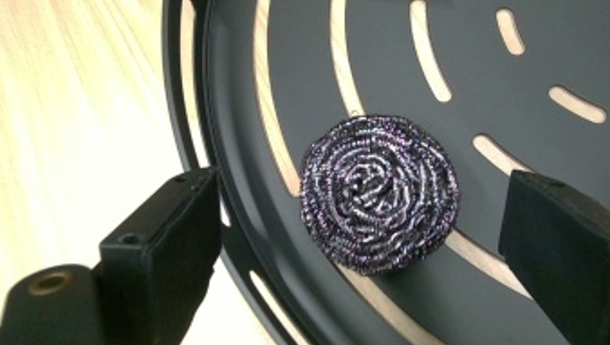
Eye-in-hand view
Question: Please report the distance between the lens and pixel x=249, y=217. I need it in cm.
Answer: ~18.0 cm

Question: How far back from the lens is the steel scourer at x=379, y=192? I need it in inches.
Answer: ~5.2 in

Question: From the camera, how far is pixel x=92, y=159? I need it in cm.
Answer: ~20.5 cm

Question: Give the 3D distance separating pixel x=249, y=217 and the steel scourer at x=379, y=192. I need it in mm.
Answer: ~70 mm

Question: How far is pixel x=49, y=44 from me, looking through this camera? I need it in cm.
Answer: ~22.8 cm

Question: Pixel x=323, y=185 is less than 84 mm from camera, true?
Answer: no

